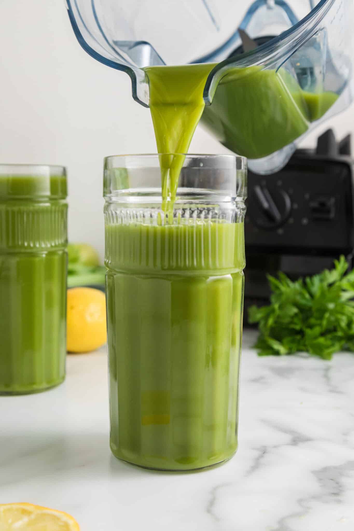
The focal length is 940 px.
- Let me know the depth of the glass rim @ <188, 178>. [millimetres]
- 480 mm
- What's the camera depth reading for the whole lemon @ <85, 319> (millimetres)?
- 711 mm
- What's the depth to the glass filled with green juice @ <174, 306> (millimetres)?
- 483 mm
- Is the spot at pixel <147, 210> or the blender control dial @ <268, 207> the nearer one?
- the spot at pixel <147, 210>
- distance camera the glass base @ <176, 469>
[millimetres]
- 493 mm
